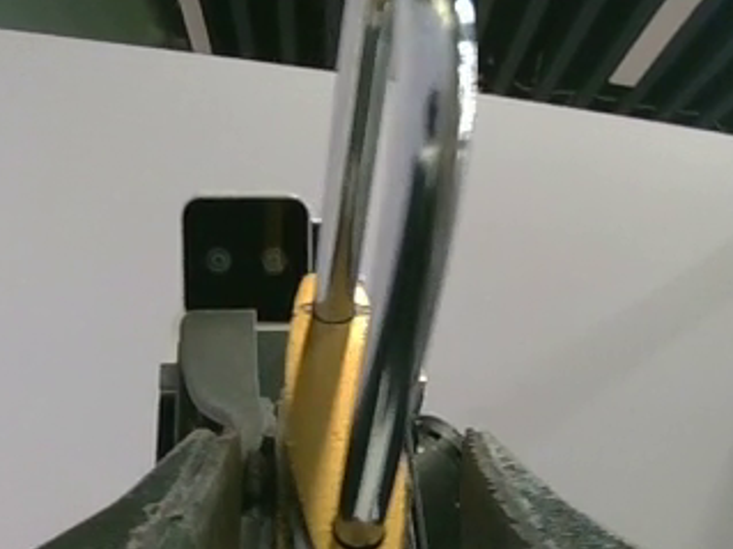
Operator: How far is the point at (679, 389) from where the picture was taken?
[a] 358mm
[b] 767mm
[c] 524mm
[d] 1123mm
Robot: [b]
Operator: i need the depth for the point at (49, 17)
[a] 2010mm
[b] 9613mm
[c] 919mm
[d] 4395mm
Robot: [a]
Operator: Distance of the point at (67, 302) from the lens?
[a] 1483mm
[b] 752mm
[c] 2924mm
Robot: [b]
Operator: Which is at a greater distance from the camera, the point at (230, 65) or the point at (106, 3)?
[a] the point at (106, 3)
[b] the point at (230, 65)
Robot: [a]
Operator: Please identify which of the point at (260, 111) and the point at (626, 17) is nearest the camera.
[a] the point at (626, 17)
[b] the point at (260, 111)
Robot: [b]
